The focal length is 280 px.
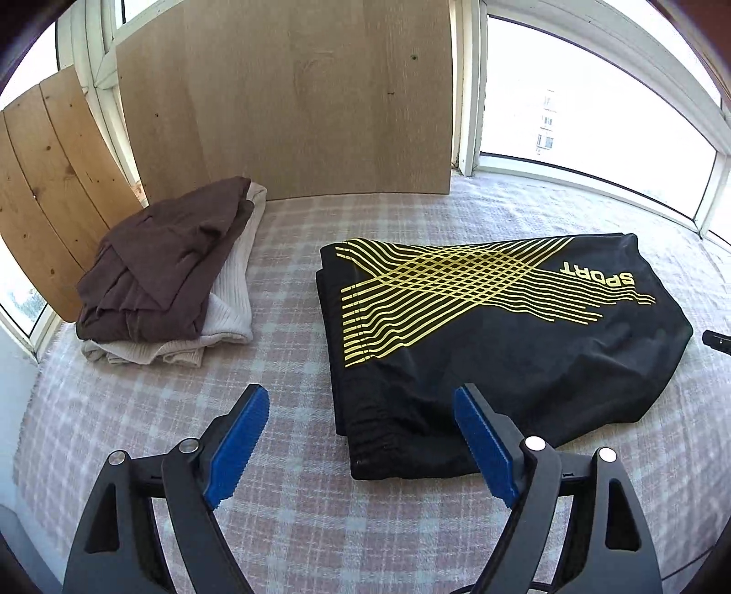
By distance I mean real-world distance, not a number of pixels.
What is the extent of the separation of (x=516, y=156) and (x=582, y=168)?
171 millimetres

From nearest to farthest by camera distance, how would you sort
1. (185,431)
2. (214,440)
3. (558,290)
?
(214,440) → (185,431) → (558,290)

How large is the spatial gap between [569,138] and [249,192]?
1.945ft

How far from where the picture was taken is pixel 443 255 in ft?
0.834

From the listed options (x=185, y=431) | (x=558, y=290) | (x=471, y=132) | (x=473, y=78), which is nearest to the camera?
(x=185, y=431)

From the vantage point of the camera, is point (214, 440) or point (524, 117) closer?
point (214, 440)

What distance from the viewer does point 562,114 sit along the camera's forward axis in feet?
1.086

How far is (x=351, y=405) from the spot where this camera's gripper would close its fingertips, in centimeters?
4.1

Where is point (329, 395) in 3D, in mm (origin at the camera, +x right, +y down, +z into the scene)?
(-23, 65, 200)

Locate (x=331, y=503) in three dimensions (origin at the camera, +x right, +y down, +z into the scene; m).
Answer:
(-0.019, 0.126, 0.147)

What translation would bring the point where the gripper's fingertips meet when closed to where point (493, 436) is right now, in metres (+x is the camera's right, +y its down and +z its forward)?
(0.042, 0.006, -0.056)

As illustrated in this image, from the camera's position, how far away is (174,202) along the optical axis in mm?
276

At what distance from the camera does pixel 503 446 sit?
69 millimetres

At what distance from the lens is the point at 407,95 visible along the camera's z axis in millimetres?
282

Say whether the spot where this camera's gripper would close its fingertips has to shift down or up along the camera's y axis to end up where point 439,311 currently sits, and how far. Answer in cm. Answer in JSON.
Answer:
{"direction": "up", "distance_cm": 3.1}

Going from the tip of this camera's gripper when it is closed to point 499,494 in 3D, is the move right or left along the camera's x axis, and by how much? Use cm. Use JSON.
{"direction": "right", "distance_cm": 4.0}

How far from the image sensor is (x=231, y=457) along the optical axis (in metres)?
0.071

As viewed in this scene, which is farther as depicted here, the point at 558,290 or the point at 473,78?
the point at 473,78

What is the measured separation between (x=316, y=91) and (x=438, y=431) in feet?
1.302

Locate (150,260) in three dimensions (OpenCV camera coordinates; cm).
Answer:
(-20.7, -4.6, 21.7)

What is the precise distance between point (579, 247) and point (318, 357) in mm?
341

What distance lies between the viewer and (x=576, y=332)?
0.666 feet

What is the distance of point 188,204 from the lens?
0.865 ft

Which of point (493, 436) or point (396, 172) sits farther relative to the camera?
point (396, 172)

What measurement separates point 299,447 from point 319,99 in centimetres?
38.9

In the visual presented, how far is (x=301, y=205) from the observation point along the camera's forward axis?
1.246 feet

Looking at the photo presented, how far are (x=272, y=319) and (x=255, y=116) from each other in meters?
0.294
